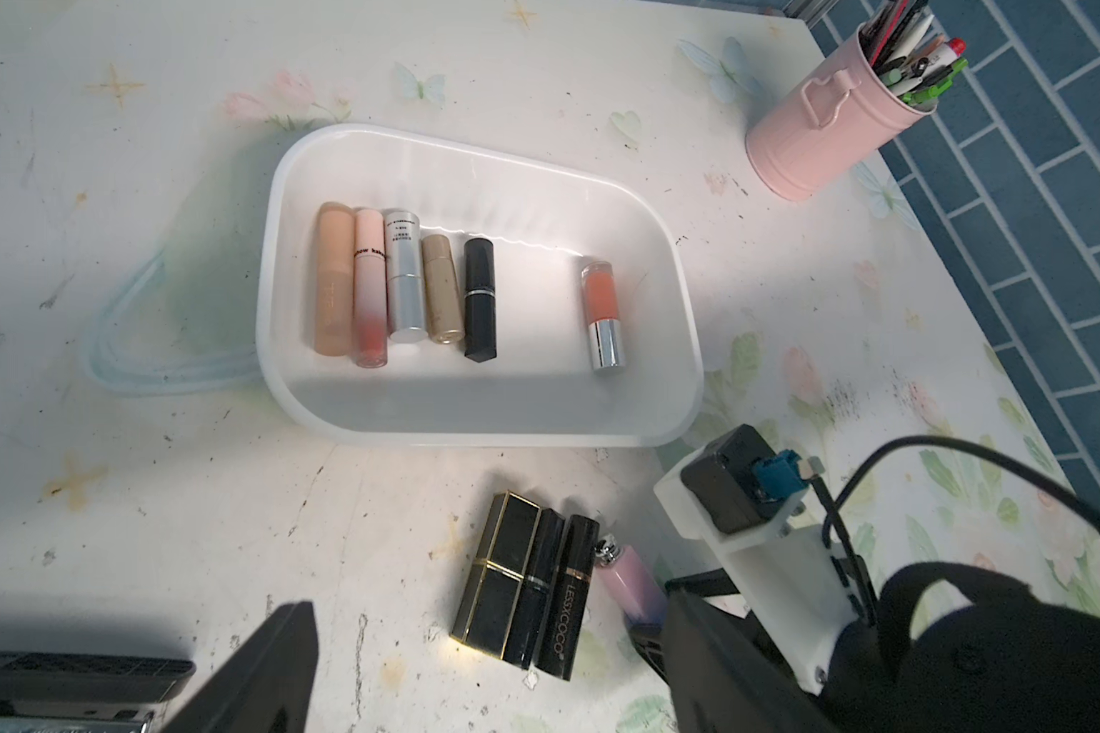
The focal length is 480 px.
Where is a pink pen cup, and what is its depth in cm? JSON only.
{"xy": [840, 115], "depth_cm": 41.6}
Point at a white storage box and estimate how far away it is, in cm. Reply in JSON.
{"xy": [554, 216], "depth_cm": 33.8}
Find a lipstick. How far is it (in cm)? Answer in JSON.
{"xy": [583, 529], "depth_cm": 28.5}
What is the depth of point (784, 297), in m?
0.441
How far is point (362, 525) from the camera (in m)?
0.258
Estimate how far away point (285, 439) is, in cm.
25.8
